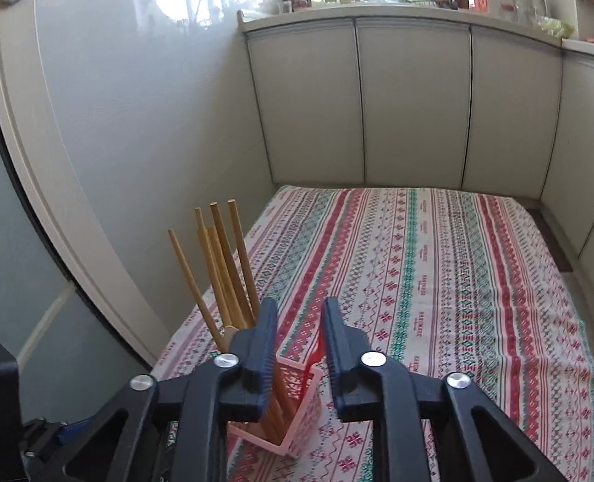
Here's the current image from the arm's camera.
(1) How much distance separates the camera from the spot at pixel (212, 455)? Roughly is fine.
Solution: Its depth is about 5 cm.
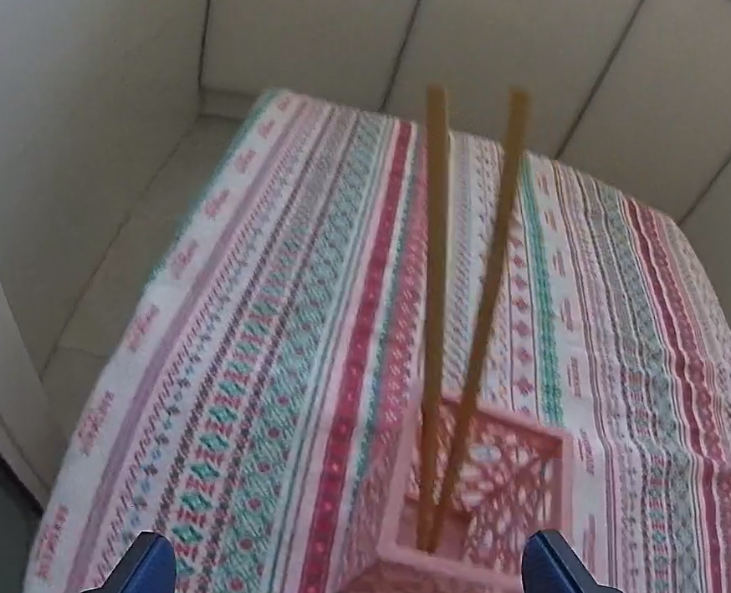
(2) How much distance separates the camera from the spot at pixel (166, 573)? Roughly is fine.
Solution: Its depth is about 9 cm.
